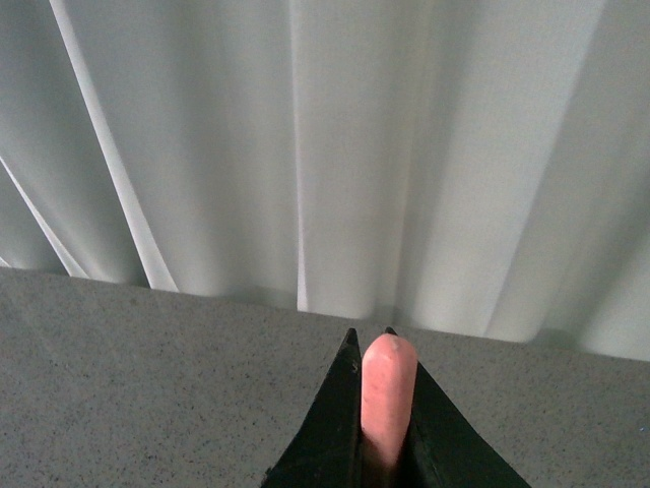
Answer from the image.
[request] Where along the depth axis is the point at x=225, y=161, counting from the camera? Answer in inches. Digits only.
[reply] 16.4
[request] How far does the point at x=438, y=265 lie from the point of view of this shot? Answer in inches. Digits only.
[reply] 16.9
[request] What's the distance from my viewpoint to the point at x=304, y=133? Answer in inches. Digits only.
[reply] 13.2
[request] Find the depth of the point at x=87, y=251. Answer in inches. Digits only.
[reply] 20.1
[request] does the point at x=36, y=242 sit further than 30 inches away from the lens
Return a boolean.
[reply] False
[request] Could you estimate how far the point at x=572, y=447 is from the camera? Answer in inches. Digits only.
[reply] 14.6
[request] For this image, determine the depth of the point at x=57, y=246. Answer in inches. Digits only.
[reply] 20.1
